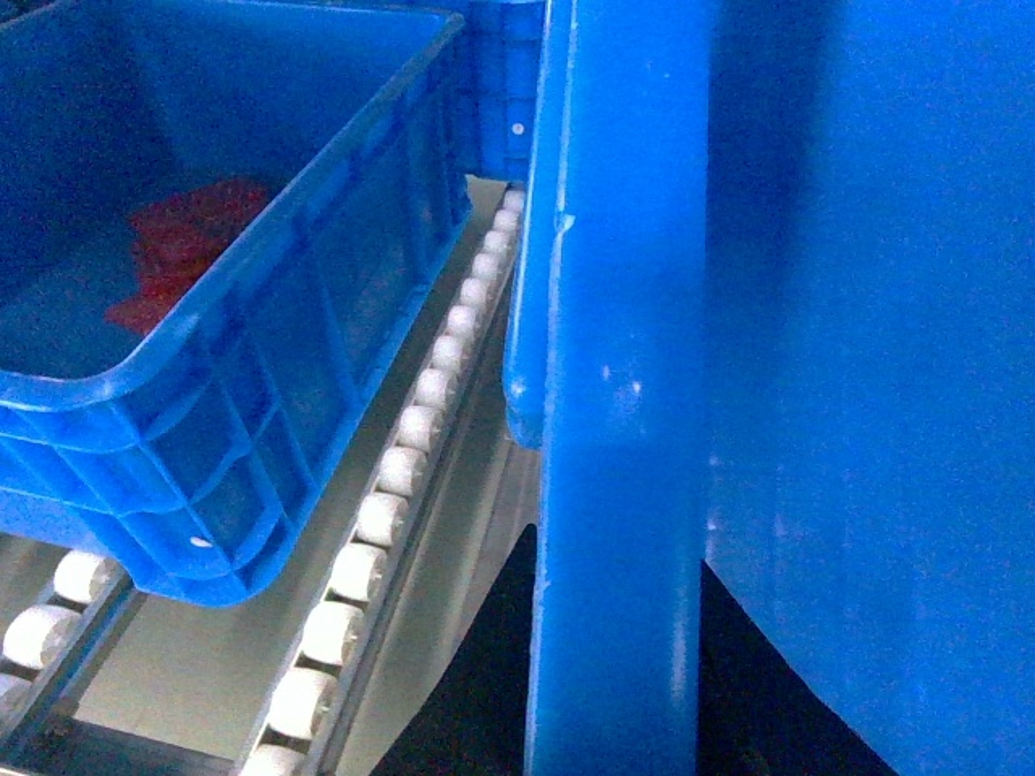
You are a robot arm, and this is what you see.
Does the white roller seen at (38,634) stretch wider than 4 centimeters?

No

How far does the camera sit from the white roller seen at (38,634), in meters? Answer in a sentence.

The camera sees the white roller seen at (38,634) at a depth of 0.339 meters.

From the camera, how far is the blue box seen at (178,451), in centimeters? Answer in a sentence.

In camera coordinates, the blue box seen at (178,451) has a depth of 27.1 centimeters.

